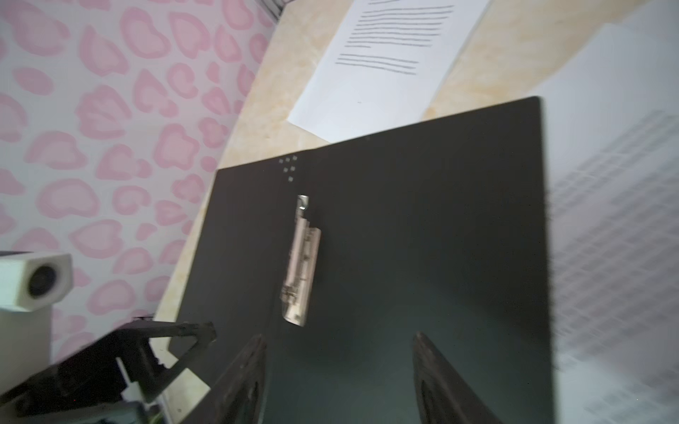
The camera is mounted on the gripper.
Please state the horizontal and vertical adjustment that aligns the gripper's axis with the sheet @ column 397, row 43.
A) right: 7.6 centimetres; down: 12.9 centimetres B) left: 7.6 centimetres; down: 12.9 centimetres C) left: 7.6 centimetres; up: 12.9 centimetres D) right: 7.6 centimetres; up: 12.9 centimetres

D

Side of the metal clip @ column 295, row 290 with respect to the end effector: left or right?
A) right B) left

B

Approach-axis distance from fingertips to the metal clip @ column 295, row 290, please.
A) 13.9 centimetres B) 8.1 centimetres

A

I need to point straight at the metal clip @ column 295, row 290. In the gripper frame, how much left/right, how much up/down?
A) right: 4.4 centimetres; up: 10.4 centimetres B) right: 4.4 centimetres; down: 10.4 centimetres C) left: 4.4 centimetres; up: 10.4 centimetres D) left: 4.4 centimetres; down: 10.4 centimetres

D

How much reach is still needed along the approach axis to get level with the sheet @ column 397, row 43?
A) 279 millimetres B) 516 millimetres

A

